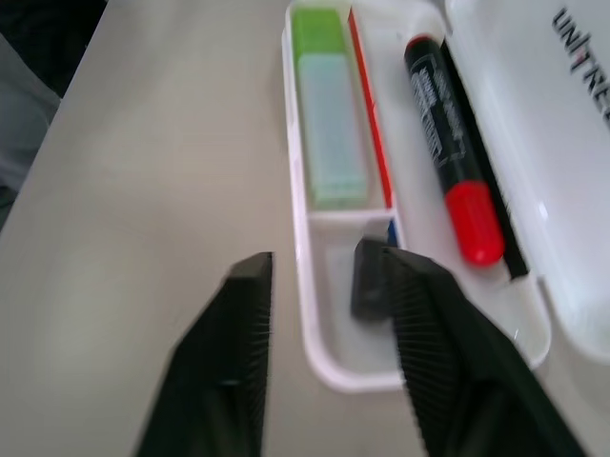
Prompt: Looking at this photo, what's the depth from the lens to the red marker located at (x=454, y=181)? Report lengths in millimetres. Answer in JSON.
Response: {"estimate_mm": 165}

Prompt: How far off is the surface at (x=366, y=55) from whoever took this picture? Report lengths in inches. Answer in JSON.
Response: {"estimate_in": 8.2}

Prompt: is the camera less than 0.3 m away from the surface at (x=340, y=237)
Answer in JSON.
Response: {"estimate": true}

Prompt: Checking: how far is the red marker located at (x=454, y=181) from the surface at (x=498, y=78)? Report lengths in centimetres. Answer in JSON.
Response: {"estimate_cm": 5.5}

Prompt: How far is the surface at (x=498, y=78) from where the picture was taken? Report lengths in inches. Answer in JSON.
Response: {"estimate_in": 6.8}

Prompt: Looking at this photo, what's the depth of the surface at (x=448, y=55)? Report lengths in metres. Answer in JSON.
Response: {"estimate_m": 0.195}

